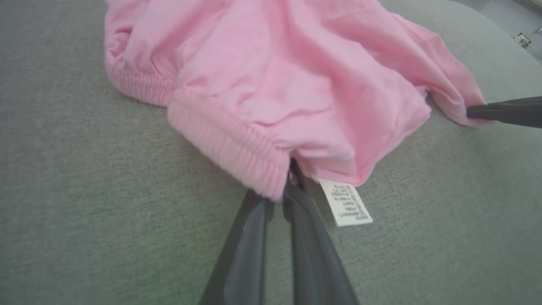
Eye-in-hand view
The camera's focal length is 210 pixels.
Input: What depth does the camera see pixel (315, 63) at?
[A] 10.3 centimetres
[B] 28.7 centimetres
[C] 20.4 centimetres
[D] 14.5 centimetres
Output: [D] 14.5 centimetres
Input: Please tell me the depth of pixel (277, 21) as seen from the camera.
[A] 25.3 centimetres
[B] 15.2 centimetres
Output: [B] 15.2 centimetres
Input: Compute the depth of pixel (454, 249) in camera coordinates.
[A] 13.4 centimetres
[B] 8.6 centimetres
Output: [A] 13.4 centimetres
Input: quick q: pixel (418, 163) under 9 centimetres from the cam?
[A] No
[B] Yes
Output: [A] No
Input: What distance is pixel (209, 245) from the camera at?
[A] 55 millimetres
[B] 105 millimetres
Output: [B] 105 millimetres
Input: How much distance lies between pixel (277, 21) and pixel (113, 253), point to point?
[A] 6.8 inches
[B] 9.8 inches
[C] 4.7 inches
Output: [A] 6.8 inches
